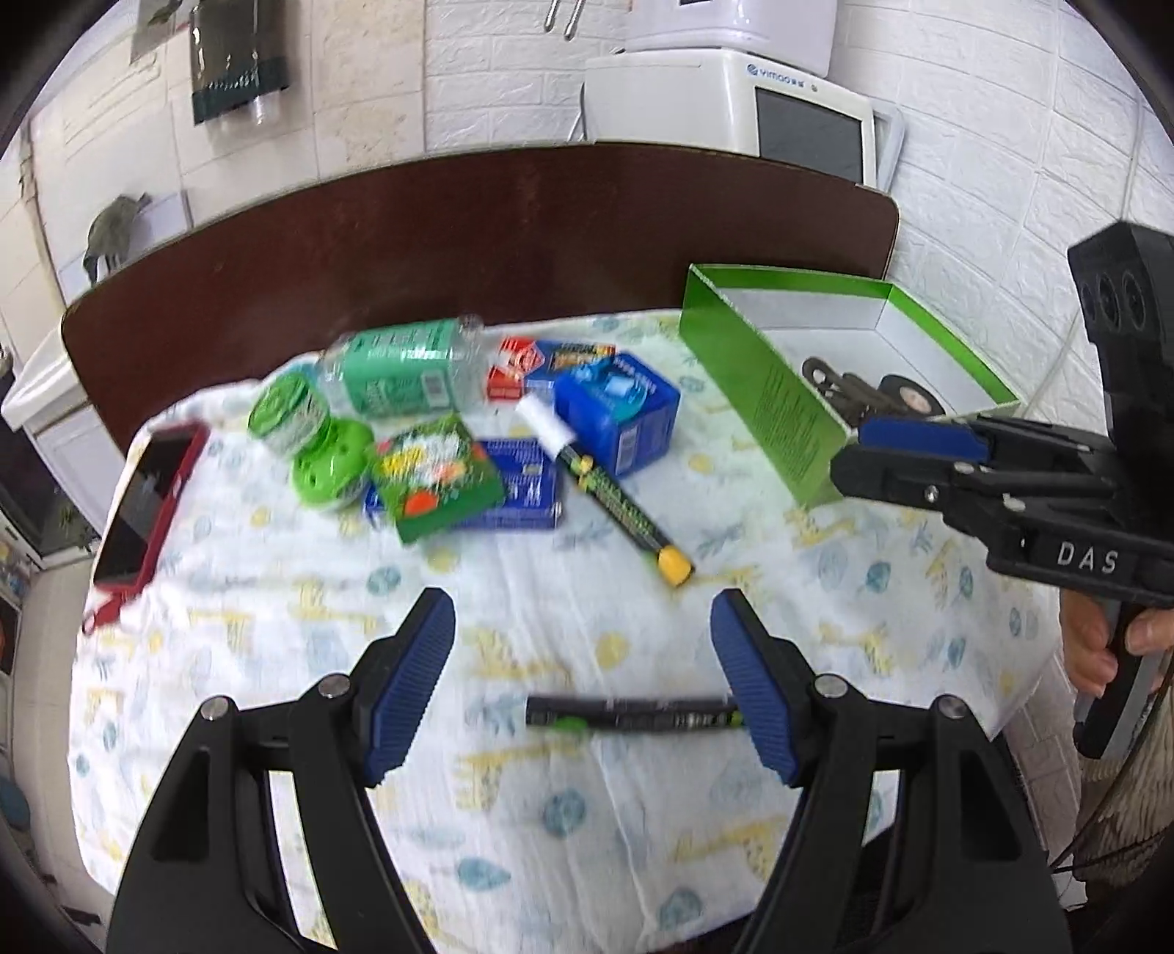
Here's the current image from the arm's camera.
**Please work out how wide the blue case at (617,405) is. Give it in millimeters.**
around 74 mm

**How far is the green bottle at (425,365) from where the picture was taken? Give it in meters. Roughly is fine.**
around 0.27 m

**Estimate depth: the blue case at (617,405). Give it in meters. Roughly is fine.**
around 0.24 m

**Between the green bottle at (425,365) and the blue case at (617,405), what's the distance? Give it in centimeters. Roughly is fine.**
around 13 cm

